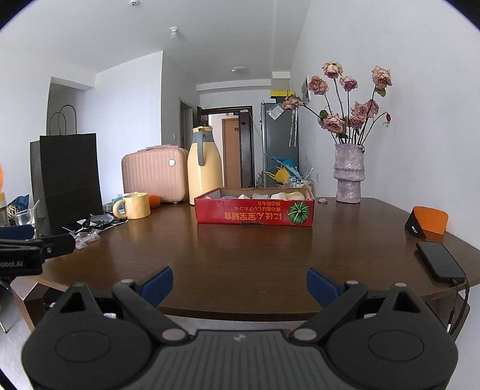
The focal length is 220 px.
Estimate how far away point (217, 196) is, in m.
0.798
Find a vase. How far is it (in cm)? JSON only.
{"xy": [348, 174], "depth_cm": 80.8}
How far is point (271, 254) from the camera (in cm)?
41.6
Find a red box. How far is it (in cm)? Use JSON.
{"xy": [254, 213], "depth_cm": 59.3}
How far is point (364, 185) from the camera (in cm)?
110.3
